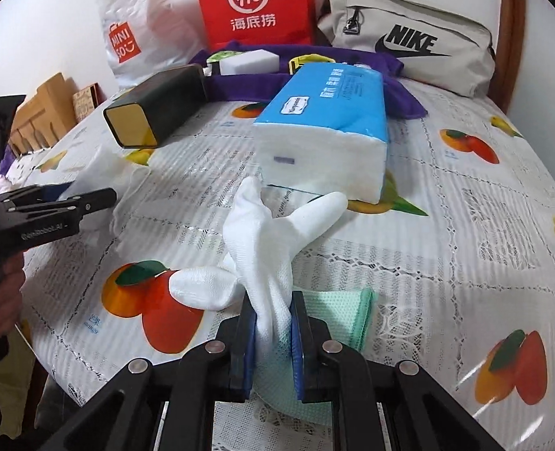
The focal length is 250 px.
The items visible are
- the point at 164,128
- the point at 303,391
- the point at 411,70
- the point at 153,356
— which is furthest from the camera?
the point at 411,70

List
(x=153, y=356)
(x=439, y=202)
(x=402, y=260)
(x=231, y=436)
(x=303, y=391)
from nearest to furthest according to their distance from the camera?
(x=303, y=391) < (x=231, y=436) < (x=153, y=356) < (x=402, y=260) < (x=439, y=202)

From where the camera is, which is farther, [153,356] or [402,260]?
[402,260]

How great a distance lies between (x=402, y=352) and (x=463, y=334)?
4.2 centimetres

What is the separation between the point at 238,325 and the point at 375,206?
129 mm

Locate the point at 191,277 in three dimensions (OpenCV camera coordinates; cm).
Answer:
(-4.3, 2.6, 11.8)

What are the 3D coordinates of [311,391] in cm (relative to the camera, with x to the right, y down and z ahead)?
(1.0, 4.7, 6.0)

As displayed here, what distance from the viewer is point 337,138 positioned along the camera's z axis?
141 mm

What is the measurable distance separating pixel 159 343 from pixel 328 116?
0.558ft

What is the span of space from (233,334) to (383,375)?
0.174 ft

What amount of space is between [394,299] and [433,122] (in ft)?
0.800

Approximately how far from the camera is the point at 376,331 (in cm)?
11.5

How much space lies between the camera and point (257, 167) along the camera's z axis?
8.21 inches

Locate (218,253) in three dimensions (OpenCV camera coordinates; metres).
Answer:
(-0.038, 0.018, 0.156)

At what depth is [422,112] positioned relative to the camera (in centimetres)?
24.7

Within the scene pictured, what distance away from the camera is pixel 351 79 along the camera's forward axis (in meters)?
0.184

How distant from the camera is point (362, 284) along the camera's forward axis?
0.438 ft

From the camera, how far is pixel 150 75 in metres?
0.444

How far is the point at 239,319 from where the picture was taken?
0.090m

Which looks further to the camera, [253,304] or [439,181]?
[439,181]

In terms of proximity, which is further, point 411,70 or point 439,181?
point 411,70

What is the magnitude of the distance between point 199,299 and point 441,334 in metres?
0.132

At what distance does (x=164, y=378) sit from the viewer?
60 millimetres
